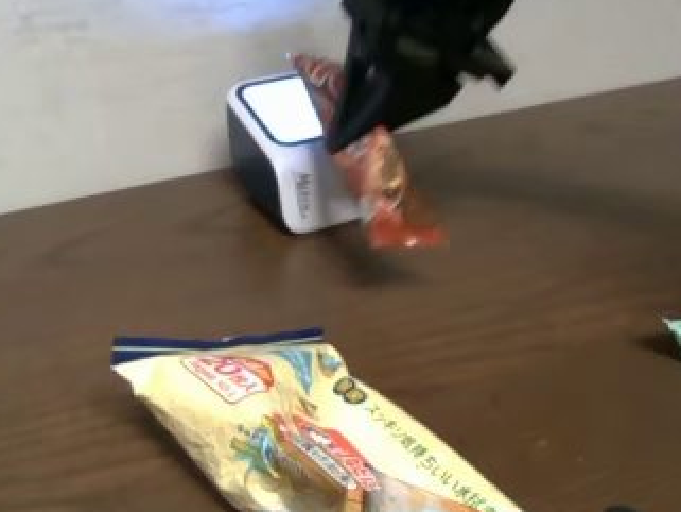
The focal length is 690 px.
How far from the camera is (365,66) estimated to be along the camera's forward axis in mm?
408

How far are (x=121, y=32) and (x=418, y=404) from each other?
15.02 inches

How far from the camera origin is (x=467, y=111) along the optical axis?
740 millimetres

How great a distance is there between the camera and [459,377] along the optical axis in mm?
382

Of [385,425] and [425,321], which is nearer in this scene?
[385,425]

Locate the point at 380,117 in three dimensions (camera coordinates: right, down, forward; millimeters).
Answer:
(22, -81, 420)

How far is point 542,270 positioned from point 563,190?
137 mm

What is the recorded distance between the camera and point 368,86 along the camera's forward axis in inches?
16.37

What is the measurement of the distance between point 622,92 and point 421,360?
1.818ft

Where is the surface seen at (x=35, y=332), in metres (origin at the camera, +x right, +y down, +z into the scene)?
(-0.192, 0.048, 0.410)

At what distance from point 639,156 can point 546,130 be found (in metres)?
0.093

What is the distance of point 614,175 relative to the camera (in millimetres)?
618

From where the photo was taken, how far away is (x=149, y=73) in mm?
568

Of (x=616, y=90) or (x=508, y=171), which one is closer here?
(x=508, y=171)

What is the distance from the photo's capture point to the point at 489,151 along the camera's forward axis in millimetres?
664

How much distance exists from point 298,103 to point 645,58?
469 mm

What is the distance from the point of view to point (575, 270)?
48.1 centimetres

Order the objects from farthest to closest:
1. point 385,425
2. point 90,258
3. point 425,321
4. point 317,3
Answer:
point 317,3
point 90,258
point 425,321
point 385,425

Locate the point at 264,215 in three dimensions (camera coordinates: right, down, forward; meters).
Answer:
(-0.062, -0.032, 0.551)

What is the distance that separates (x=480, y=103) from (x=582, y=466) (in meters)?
0.488

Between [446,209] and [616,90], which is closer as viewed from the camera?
[446,209]

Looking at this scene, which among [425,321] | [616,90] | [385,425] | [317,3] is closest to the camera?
[385,425]

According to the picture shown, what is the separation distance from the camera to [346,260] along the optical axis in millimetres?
490
